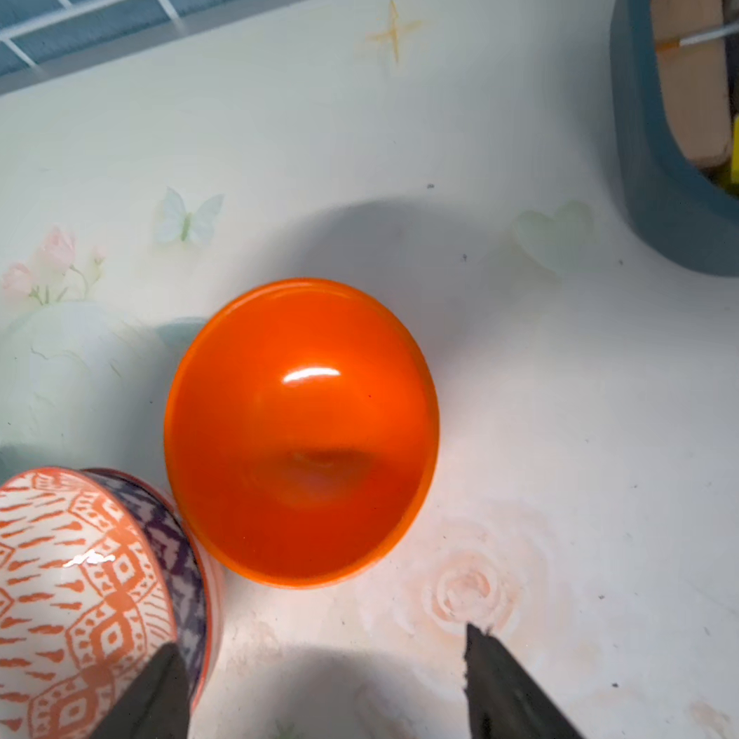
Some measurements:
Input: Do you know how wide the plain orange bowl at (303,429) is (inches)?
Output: 4.4 in.
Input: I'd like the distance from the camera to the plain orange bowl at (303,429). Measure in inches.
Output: 9.1 in.
